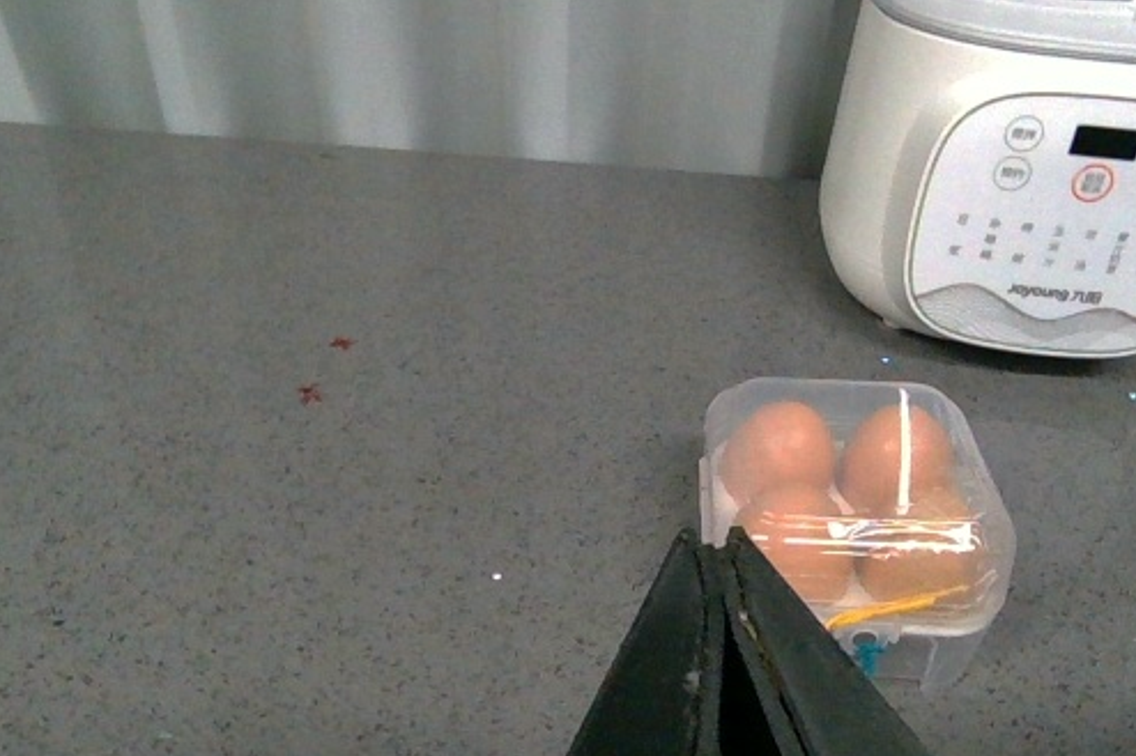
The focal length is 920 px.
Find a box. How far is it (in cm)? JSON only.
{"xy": [858, 483], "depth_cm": 32.8}
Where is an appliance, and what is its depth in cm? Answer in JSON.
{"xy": [1072, 63], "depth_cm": 40.5}
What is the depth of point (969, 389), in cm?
47.8
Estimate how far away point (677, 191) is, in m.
0.700
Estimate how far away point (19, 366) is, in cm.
44.7
